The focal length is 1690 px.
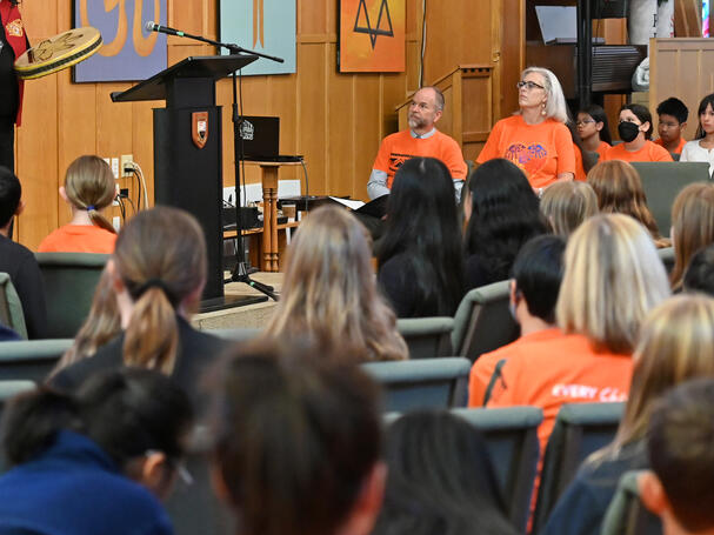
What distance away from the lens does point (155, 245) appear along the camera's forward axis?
12.1 ft

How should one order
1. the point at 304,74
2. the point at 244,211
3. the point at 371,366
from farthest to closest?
the point at 304,74
the point at 244,211
the point at 371,366

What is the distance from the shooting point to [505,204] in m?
5.59

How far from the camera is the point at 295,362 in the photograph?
1.63 m

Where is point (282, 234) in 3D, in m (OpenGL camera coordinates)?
(-0.49, 0.22, -11.15)

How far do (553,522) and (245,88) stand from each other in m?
8.93

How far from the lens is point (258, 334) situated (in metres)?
3.75

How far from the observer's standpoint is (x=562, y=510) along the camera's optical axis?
270 centimetres

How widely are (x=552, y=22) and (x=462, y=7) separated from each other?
0.89 meters

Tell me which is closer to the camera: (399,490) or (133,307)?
(399,490)

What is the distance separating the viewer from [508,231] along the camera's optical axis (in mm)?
5607

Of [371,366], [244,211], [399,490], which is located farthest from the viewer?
[244,211]

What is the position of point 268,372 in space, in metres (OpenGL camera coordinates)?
(-0.08, -0.10, -1.63)

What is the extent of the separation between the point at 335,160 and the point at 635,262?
866 cm

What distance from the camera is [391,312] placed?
4.01m

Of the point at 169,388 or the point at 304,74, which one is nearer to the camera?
the point at 169,388

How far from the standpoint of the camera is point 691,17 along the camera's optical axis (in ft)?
51.6

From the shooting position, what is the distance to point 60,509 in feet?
7.71

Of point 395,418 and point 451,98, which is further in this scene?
point 451,98

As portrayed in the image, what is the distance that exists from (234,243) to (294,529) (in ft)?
29.6

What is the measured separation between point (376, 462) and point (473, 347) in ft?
9.86

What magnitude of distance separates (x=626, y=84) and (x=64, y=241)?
26.3ft

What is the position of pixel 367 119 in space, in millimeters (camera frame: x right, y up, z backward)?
(79, 1101, -12541)
